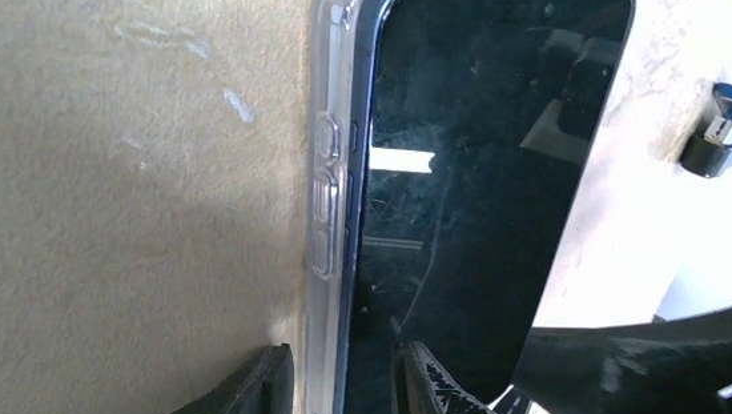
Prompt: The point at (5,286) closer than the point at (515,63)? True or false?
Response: true

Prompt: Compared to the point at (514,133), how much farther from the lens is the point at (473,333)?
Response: 1.3 inches

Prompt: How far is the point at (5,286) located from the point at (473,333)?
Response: 5.0 inches

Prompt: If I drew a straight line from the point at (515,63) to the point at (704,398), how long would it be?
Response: 5.8 inches

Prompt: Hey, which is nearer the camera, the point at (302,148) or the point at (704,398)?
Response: the point at (302,148)

